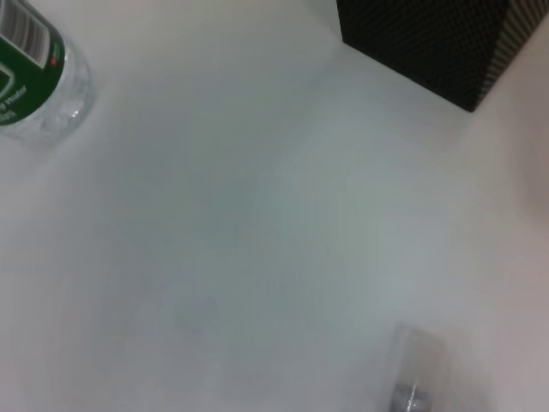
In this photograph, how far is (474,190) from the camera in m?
0.221

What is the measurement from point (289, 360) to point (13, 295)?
0.140m

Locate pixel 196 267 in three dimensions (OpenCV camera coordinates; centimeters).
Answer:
(-3.9, 2.8, 23.9)

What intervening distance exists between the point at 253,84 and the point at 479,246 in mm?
129

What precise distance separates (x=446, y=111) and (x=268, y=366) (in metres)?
0.136

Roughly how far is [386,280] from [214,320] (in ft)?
0.254

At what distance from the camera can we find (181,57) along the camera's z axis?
27.0 centimetres

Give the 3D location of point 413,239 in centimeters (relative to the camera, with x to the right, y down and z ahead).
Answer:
(5.7, 1.3, 22.1)

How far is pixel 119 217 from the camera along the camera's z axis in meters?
0.253

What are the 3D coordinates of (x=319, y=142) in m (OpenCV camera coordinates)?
(0.018, -0.030, 0.242)

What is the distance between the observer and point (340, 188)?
0.768 feet

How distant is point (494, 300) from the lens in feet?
0.685

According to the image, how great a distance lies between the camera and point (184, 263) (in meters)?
0.240

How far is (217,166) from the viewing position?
249 millimetres

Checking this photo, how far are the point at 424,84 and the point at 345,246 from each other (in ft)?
0.266

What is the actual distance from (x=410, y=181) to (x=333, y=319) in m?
0.069

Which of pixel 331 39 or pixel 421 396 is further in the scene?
pixel 331 39

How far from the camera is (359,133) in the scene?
239 mm

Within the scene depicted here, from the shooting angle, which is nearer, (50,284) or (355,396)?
(355,396)

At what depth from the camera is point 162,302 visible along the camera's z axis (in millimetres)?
238

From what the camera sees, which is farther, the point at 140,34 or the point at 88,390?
the point at 140,34
